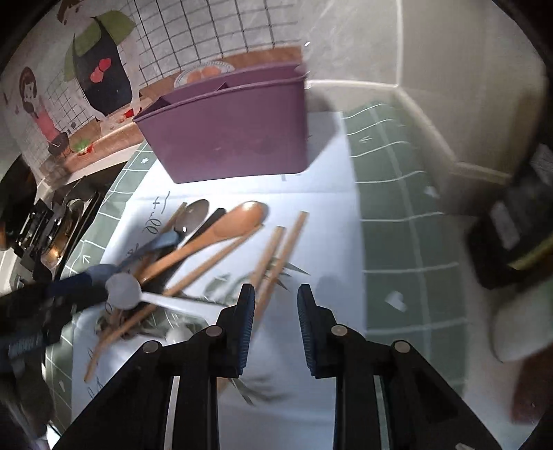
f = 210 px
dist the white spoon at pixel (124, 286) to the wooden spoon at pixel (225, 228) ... 11 centimeters
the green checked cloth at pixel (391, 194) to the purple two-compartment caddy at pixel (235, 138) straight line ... 16 centimeters
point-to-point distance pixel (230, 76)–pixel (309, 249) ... 21 centimeters
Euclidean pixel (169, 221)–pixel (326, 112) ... 27 centimeters
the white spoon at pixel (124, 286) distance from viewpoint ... 16 centimeters
